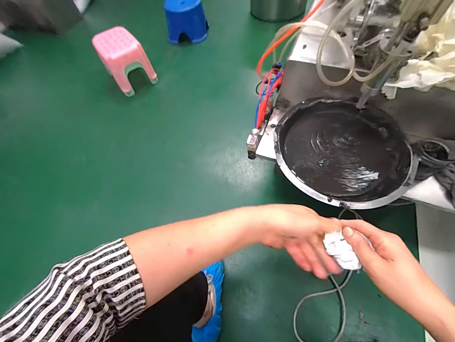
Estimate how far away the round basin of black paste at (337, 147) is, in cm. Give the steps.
Edges: (276, 159), (418, 160)
Physical size ≈ 31.0 cm
Size in the image = √((418 − 276)² + (160 − 159)²) = 142 px
Focal length ≈ 210 px
Depth = focal length × physical size / size in the image = 210 × 31.0 / 142 = 45.8 cm
